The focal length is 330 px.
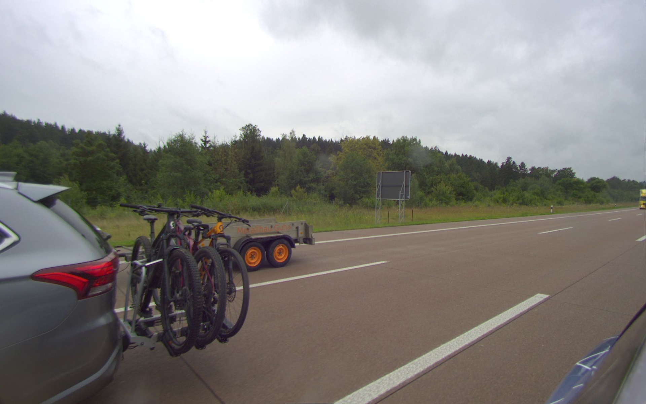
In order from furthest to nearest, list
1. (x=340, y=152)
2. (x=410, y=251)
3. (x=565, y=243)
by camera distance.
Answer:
(x=340, y=152) > (x=565, y=243) > (x=410, y=251)

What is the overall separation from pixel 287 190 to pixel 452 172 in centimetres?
4894

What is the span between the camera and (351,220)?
75.3 feet

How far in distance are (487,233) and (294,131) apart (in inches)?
1811

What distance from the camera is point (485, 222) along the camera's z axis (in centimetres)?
2225

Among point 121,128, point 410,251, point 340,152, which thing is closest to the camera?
point 410,251

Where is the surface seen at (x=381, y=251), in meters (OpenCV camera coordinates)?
(1.83, 1.50, 9.83)

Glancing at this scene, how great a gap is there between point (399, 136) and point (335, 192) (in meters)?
25.2

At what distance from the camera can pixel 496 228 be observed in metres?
17.5

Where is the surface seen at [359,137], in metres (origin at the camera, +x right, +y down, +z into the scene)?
(6.75, -9.68, 55.83)

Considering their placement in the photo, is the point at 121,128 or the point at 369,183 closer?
the point at 369,183

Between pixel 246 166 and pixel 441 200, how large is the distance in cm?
3387

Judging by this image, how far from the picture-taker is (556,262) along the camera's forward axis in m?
8.02

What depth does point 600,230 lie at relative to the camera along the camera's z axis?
16.7m

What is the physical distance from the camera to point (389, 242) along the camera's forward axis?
11484mm

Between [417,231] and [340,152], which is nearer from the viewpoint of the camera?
[417,231]

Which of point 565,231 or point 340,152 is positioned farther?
point 340,152

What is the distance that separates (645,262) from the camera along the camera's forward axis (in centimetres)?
813

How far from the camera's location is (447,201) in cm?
5591

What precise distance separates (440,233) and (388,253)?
251 inches

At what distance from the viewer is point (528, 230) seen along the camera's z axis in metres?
16.4

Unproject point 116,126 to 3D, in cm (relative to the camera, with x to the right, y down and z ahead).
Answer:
(-3795, -1285, 6259)

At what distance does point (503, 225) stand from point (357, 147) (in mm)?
37065
